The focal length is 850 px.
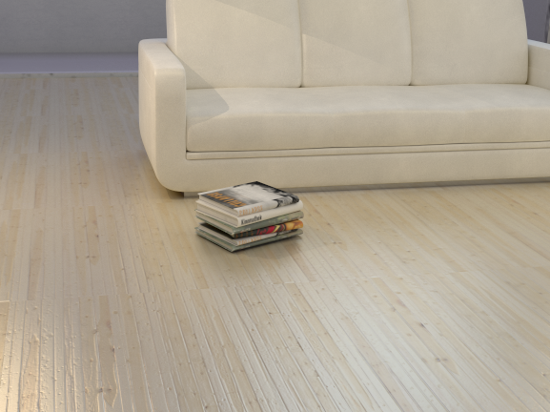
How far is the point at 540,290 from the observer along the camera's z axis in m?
2.80

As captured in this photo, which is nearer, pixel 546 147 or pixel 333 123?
pixel 333 123

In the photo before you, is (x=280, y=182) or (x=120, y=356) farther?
(x=280, y=182)

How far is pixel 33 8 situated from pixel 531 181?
4.86m

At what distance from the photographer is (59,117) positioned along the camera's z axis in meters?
5.02

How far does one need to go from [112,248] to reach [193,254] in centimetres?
29

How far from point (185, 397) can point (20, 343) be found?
0.53 meters

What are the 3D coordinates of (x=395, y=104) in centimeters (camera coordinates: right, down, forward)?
(53, -45, 376)

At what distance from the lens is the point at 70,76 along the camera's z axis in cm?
636

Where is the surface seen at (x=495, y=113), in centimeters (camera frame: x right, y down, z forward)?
(99, -42, 382)

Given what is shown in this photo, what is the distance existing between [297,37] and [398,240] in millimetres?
1364

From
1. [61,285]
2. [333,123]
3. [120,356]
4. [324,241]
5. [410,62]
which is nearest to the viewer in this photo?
[120,356]

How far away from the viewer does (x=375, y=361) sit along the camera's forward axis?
7.54 feet

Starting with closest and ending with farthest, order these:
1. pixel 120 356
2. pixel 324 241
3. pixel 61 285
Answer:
1. pixel 120 356
2. pixel 61 285
3. pixel 324 241

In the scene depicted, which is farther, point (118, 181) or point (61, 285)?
point (118, 181)

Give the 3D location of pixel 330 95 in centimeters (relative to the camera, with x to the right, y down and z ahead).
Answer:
(25, -51, 389)

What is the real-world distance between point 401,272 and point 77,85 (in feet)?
12.6

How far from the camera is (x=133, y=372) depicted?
2193 mm

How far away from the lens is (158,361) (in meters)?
2.25

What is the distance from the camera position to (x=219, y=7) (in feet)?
13.1

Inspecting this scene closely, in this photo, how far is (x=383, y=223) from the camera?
11.1 feet

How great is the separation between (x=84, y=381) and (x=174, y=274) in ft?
2.37

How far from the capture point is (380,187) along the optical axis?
12.5 ft
